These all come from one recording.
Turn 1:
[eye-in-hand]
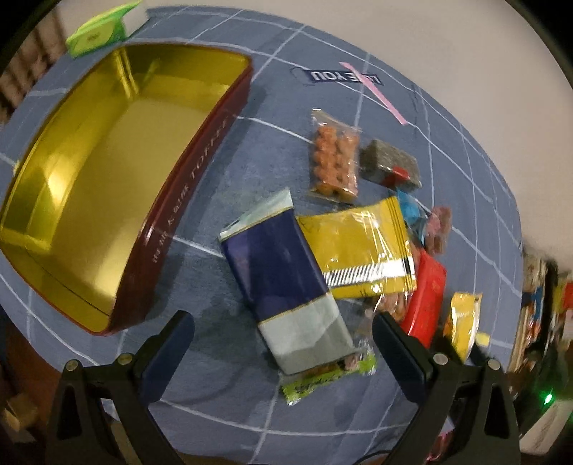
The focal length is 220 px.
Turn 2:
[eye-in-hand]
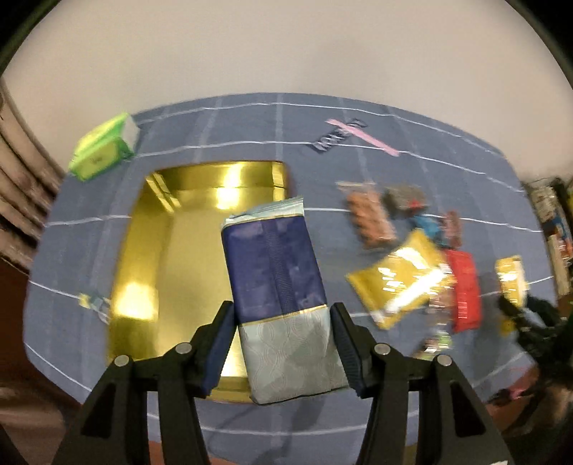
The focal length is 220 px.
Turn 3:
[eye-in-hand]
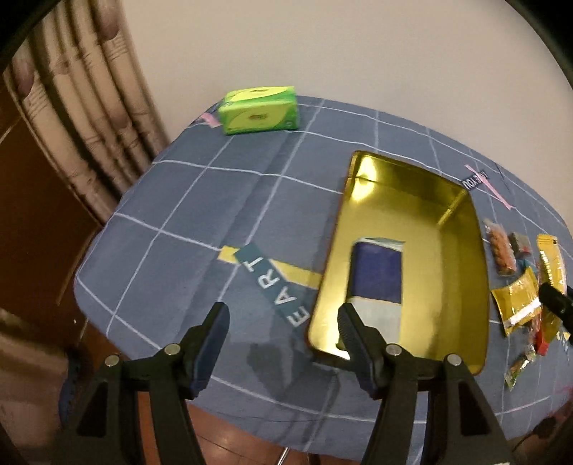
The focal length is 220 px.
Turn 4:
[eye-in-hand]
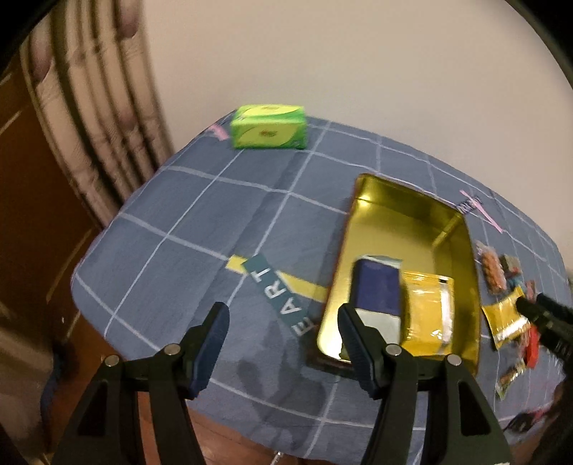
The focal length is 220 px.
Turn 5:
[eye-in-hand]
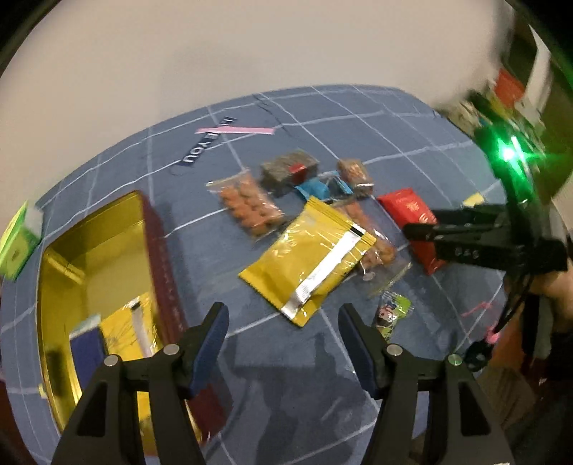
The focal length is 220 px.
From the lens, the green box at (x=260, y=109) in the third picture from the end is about 31.6 centimeters away.
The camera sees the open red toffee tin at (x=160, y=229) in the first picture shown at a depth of 11.6 centimeters.
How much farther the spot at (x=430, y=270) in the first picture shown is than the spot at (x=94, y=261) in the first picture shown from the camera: 5.2 centimeters.
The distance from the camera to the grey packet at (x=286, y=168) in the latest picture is 22.8 centimeters.
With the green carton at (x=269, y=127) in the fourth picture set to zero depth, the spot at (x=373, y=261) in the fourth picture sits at -11.6 centimeters.
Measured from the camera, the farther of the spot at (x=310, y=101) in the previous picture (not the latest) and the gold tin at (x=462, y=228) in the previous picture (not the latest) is the spot at (x=310, y=101) in the previous picture (not the latest).
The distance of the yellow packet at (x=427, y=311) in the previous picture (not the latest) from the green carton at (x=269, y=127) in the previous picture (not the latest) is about 36.4 centimeters.
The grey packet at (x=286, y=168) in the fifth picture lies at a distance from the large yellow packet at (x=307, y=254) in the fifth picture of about 10.4 centimeters.
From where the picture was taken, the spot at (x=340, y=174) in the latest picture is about 26.0 centimeters away.
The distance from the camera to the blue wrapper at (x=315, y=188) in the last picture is 22.1 centimeters.
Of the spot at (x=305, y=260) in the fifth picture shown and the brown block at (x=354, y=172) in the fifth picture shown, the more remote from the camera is the brown block at (x=354, y=172) in the fifth picture shown.
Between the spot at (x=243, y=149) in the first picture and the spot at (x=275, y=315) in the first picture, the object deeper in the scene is the spot at (x=243, y=149) in the first picture.
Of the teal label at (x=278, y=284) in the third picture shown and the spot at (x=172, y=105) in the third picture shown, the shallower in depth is the teal label at (x=278, y=284) in the third picture shown.
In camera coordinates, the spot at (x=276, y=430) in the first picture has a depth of 13.5 centimeters.
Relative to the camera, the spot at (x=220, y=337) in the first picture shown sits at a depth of 14.3 centimeters.
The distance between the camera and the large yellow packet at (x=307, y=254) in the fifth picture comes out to 18.0 centimeters.
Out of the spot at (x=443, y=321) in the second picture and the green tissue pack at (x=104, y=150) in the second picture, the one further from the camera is the green tissue pack at (x=104, y=150) in the second picture.
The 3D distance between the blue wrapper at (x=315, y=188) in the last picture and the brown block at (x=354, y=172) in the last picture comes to 5.6 centimeters.
